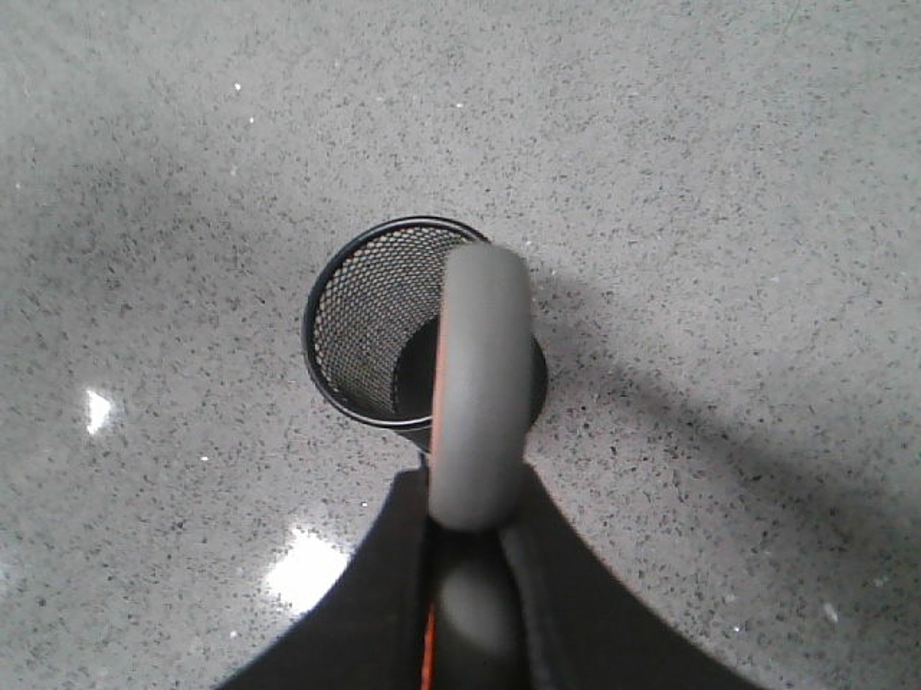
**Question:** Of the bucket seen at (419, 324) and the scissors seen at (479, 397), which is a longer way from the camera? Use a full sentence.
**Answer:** Of the pair the bucket seen at (419, 324) and the scissors seen at (479, 397), the one farther out is the bucket.

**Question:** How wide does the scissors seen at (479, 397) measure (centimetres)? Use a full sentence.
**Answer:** A grasp on the scissors seen at (479, 397) requires a jaw opening of about 1.2 cm.

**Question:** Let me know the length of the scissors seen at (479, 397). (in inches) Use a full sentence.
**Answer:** Based on the photo, the length of the scissors seen at (479, 397) is estimated at 1.5 in.

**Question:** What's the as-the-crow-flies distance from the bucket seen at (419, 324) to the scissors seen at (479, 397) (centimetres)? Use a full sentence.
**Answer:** The distance from the bucket seen at (419, 324) to the scissors seen at (479, 397) is 28.9 cm.

